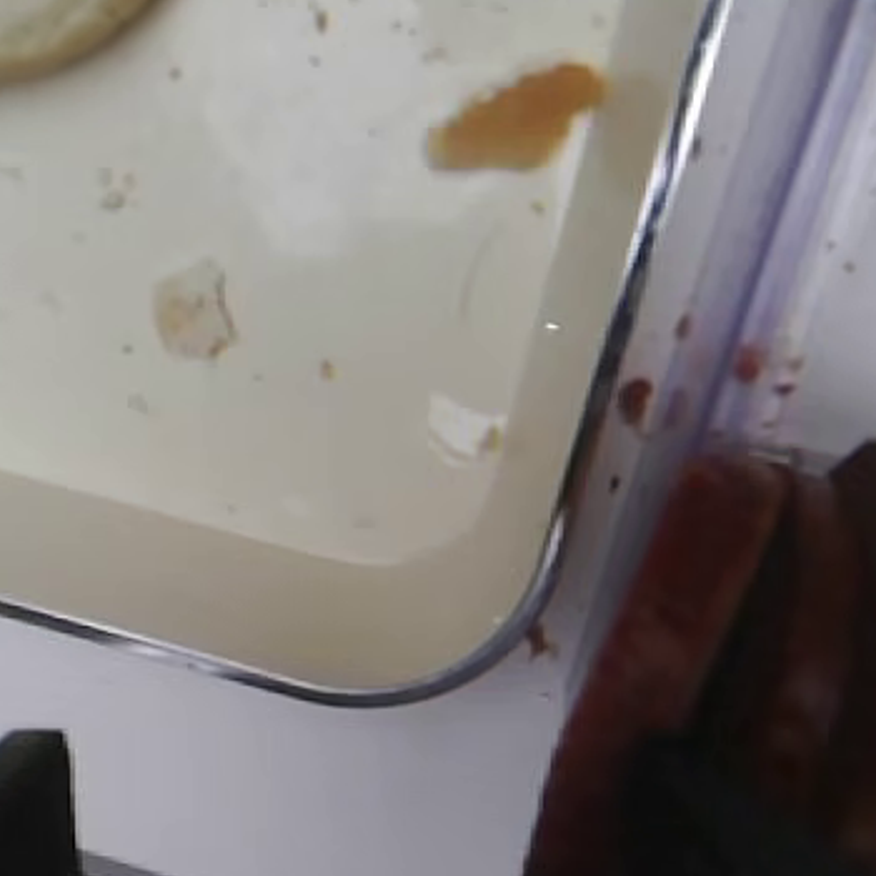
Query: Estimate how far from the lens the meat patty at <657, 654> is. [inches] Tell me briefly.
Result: 4.8 inches or so.
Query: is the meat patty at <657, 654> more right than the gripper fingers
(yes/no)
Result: yes
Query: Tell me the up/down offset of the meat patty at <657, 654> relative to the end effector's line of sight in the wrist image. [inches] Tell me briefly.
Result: It's 0.6 inches up.
